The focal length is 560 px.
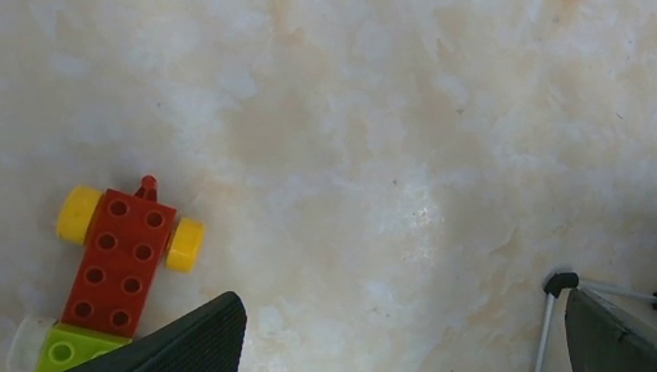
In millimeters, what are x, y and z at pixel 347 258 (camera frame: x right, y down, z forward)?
(12, 43, 324)

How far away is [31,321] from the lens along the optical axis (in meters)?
0.267

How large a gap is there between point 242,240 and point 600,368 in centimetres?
22.6

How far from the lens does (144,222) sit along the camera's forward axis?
27.2cm

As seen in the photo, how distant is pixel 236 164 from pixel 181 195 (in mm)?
33

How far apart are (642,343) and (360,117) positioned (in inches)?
9.88

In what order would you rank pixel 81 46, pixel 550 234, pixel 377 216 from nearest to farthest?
pixel 81 46, pixel 377 216, pixel 550 234

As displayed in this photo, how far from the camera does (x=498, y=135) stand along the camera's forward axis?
35.4 centimetres

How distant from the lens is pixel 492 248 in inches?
13.66

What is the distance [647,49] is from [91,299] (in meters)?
0.396

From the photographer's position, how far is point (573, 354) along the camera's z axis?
0.435ft

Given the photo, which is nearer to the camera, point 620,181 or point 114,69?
point 114,69

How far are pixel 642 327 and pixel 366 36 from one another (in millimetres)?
266

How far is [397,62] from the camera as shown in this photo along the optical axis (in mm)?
341

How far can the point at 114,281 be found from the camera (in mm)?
266

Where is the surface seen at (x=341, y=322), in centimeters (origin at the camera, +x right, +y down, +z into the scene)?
(0.8, 8.0, 32.0)

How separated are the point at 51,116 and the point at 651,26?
39.6cm

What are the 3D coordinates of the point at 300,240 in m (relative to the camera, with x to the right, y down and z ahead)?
(-0.015, 0.031, 0.319)

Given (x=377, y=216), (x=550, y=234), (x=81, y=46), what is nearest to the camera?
(x=81, y=46)

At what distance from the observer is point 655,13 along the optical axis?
1.292 feet

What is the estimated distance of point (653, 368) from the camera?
86 millimetres

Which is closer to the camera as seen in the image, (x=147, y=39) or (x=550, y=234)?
(x=147, y=39)

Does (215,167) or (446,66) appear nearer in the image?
(215,167)
